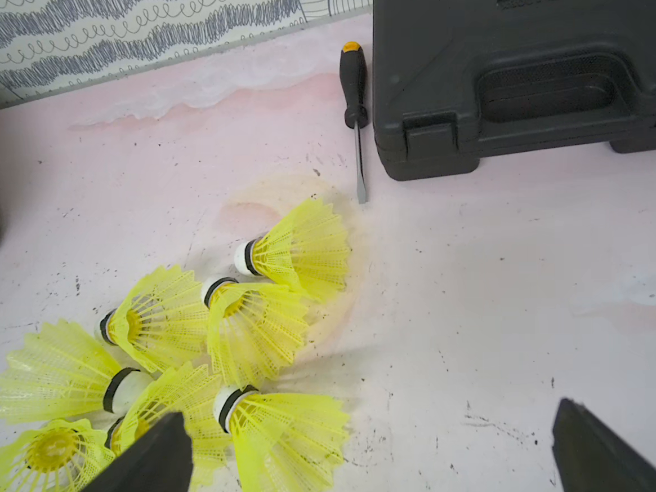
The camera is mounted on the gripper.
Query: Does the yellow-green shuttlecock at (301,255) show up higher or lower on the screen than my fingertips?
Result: higher
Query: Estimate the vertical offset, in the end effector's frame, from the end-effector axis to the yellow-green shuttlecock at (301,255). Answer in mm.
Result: 38 down
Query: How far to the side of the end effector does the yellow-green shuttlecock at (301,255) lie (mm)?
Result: 44 left
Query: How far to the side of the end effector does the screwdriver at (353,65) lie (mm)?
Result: 17 left
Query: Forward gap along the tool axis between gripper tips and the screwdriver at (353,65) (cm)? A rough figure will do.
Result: 30
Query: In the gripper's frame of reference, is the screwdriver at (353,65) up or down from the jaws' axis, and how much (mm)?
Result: 48 up
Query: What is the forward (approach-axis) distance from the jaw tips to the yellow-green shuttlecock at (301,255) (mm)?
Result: 136
